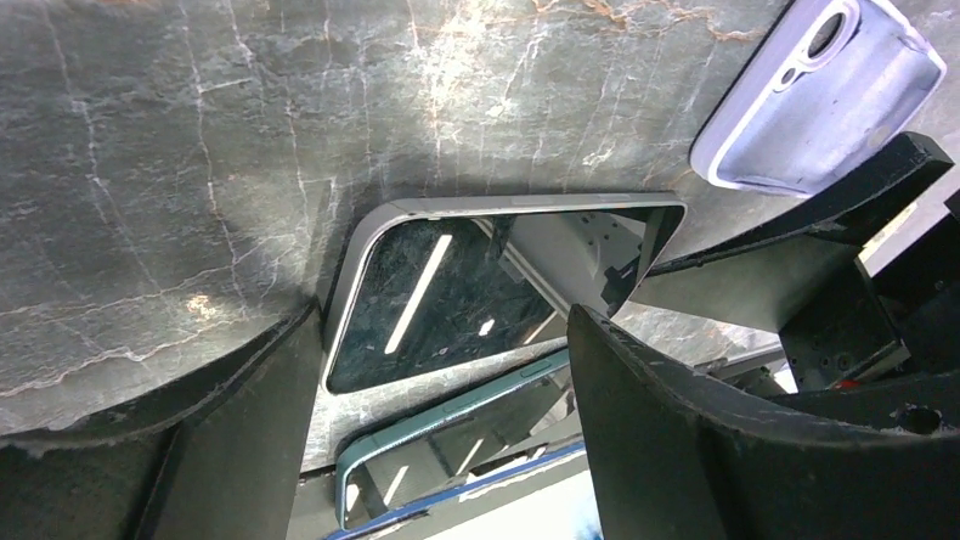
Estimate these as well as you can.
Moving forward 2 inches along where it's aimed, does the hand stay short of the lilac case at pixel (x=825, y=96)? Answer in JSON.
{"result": true}
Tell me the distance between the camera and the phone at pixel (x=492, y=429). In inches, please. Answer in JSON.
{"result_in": 10.1}
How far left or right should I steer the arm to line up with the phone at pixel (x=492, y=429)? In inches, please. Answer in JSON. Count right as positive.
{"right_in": 0.8}
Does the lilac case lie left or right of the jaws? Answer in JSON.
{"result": "right"}
